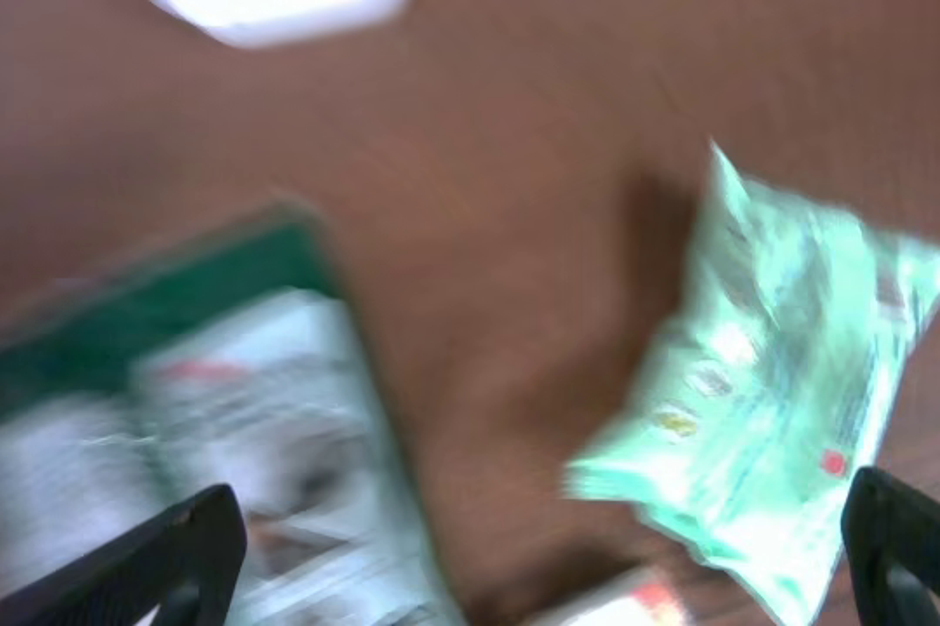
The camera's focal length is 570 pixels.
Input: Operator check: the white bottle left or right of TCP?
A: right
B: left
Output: B
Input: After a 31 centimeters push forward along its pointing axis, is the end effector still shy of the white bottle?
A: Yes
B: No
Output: B
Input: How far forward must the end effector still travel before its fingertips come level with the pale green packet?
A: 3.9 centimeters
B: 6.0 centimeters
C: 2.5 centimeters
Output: B
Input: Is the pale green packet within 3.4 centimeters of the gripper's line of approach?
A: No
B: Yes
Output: A
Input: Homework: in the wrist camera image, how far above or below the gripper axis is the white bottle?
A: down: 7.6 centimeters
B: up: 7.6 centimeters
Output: B
